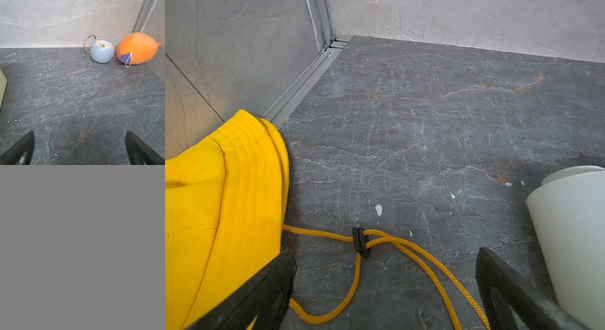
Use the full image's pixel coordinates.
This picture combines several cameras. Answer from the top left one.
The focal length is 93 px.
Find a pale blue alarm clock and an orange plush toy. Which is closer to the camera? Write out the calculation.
Pale blue alarm clock: at (101, 51), depth: about 30.2 cm
Orange plush toy: at (137, 47), depth: about 27.0 cm
Depths: 27.0 < 30.2
Closer to the camera: orange plush toy
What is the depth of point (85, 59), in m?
0.340
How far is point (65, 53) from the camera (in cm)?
35.8
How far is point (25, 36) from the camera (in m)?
0.373
